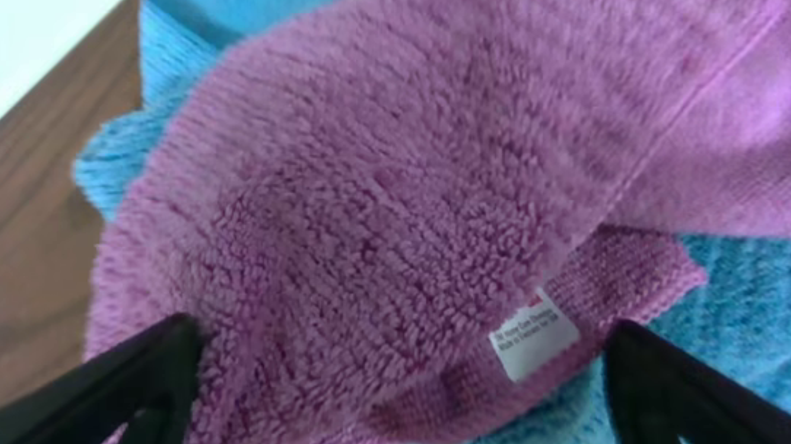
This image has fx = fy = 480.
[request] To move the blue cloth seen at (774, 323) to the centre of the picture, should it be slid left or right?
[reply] left
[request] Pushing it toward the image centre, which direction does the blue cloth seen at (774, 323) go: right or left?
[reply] left
